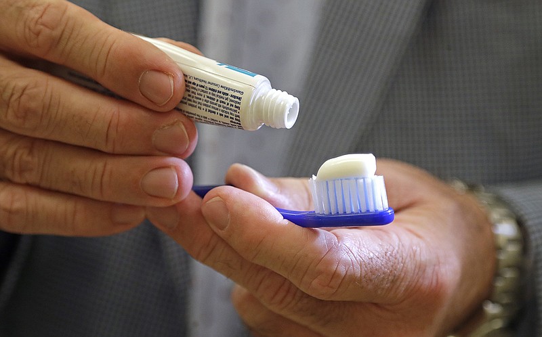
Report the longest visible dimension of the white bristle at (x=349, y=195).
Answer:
0.028 m
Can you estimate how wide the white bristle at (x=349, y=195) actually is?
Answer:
0.013 m
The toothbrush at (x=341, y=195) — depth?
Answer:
0.285 m
